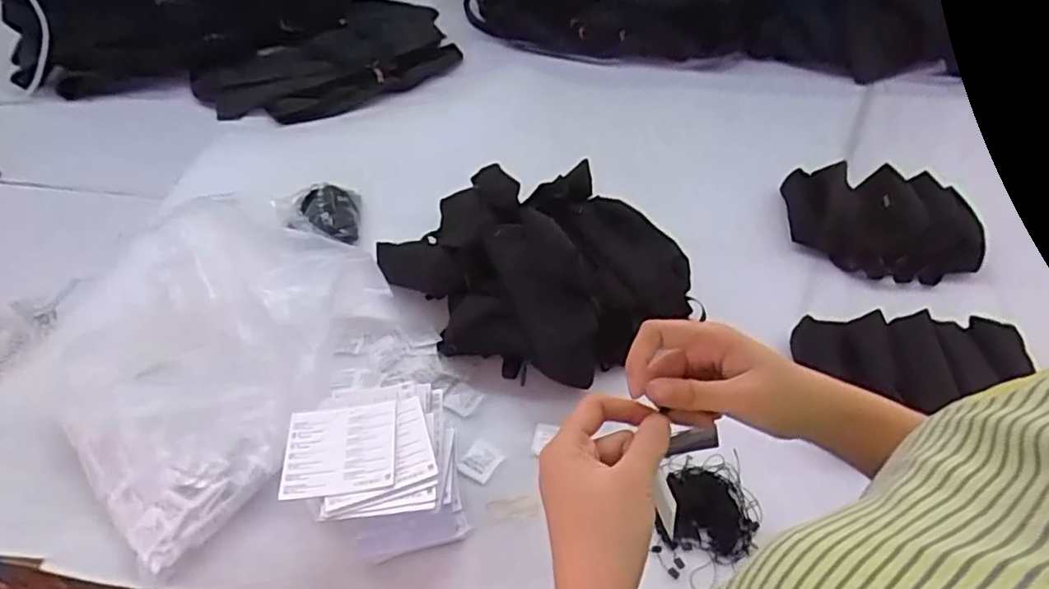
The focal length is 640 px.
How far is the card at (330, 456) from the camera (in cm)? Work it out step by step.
Edges: (284, 454), (395, 454)
Actual span ≈ 10.3 cm
Apparent span = 395 - 284 = 111 px
Distance from the camera = focal length × actual span / apparent span = 640 × 10.3 / 111 = 59.4 cm
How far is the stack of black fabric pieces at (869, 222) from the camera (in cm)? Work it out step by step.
Edges: (786, 210), (984, 228)
Actual span ≈ 30.5 cm
Apparent span = √((984 - 786)² + (228 - 210)²) = 199 px
Distance from the camera = focal length × actual span / apparent span = 640 × 30.5 / 199 = 98.1 cm
